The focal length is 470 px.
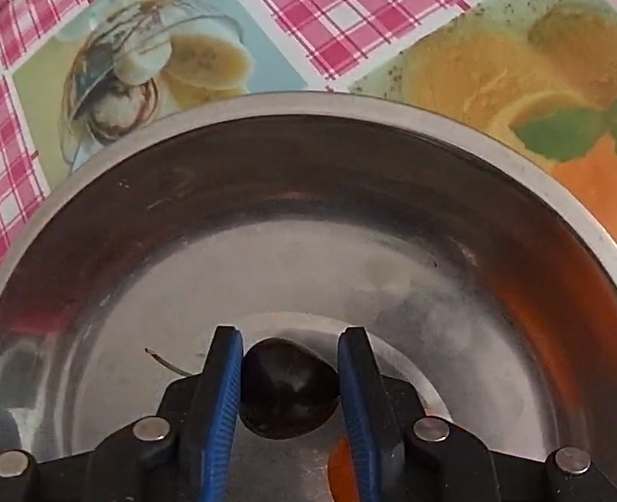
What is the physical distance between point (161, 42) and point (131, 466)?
0.171 meters

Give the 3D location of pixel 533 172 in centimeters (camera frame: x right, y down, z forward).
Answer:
(5.7, -1.9, 10.9)

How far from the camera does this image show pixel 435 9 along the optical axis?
0.514 feet

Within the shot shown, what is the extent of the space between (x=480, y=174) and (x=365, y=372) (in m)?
0.059

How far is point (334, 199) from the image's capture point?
14.6 cm

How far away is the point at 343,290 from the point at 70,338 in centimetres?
10.3

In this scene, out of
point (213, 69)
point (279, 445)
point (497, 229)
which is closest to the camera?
point (497, 229)

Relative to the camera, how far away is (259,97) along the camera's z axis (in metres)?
0.130

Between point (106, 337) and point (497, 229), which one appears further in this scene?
point (106, 337)

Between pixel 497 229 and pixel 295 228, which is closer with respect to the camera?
pixel 497 229

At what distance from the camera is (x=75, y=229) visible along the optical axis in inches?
5.68

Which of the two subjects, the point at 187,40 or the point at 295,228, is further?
the point at 187,40

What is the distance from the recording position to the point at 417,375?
13.9cm

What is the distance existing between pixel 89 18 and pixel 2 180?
90 millimetres

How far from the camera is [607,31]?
14.1 centimetres

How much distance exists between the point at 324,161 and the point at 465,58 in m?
0.068

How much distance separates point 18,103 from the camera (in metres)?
0.194

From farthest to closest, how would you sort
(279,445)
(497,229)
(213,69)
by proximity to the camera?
(213,69) → (279,445) → (497,229)

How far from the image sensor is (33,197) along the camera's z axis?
7.22 inches

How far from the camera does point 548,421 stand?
4.94 inches

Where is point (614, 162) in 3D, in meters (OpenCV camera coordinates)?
(0.106, -0.028, 0.135)

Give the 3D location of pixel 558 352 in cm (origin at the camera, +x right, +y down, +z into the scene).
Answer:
(7.5, 3.1, 12.4)

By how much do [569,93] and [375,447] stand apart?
13.6 cm
